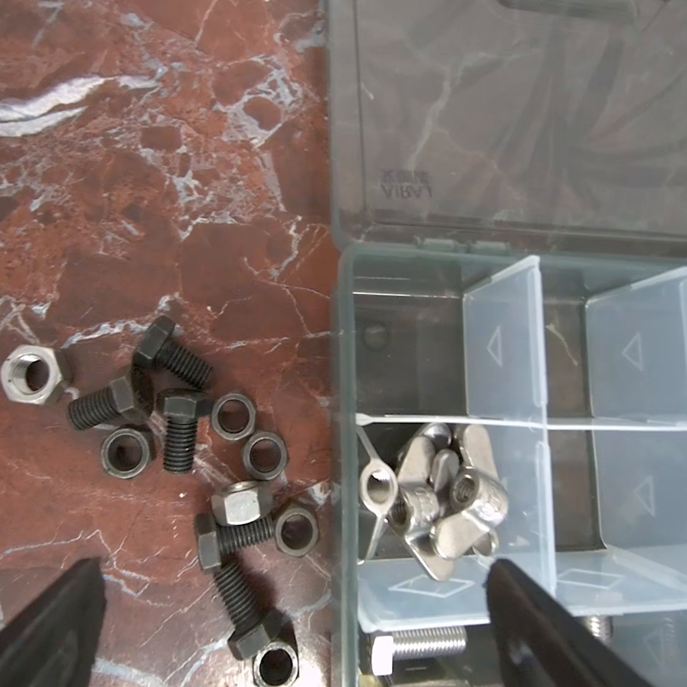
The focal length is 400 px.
Question: The gripper must shift which way to line up with the black screw at [160, 351], left or right?
Answer: left

Question: How far left/right must the TCP travel to sit in line with the silver nut at [275, 659] in inches? Count right as positive.
Answer: -0.4

Question: wrist view, fingers at the silver nut at [275, 659], up or down?
Answer: down

Question: what's the forward distance to the black screw at [160, 351] from the fingertips along the tool axis
[inches]
Answer: 3.9

Question: Forward distance along the gripper's axis, fingertips to the silver nut at [275, 659] in inches?
Answer: 1.7

Question: Robot, how far up or down in your own frame do you need to shift to line up with the black screw at [160, 351] in inches? Positive means up.
Answer: +0.4

